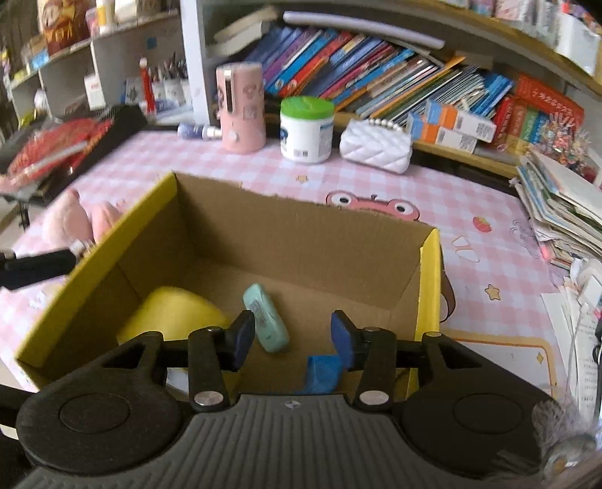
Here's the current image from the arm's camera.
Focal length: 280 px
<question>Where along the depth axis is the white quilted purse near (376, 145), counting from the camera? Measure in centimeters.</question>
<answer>Roughly 43.7 centimeters from the viewpoint.</answer>
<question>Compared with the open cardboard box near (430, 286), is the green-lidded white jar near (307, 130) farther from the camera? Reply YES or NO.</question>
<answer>YES</answer>
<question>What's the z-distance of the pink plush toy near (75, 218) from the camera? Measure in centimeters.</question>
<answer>Roughly 30.5 centimeters.</answer>
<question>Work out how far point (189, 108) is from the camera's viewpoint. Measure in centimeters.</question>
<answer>Its depth is about 69.8 centimeters.</answer>
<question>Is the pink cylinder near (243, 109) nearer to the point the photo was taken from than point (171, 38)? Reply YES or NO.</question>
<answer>YES</answer>
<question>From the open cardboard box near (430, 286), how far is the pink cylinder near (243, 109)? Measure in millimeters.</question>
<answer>It comes to 424 millimeters.</answer>
